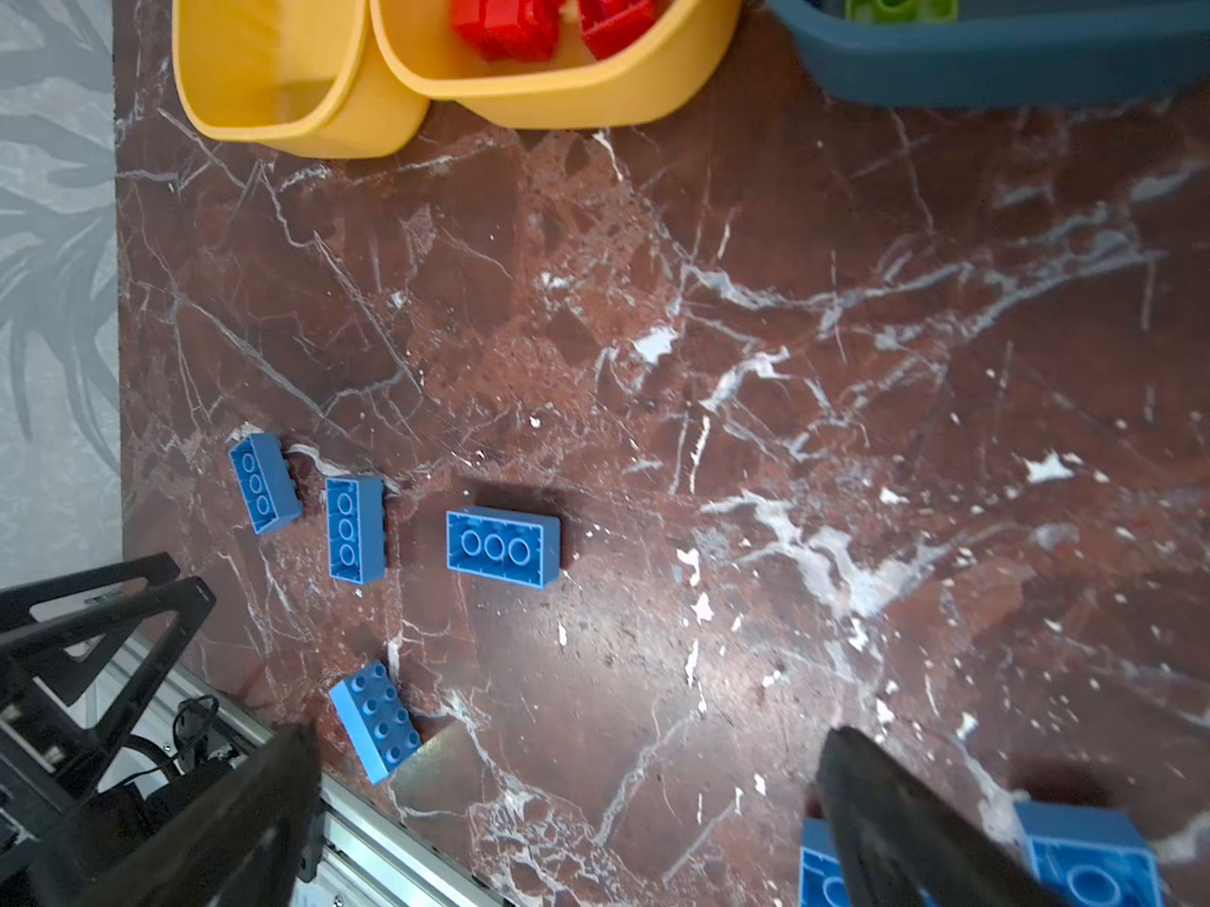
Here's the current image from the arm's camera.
After the wrist spins the camera half a turn around its viewing axis, where would the blue brick seen at column 497, row 543 be relative to the blue lego seen at column 271, row 496: left or right?
Answer: Left.
To line the blue brick seen at column 497, row 543 up vertically with the blue lego seen at column 271, row 496 in the picture, must the blue brick seen at column 497, row 543 slide to the right?
Answer: No.
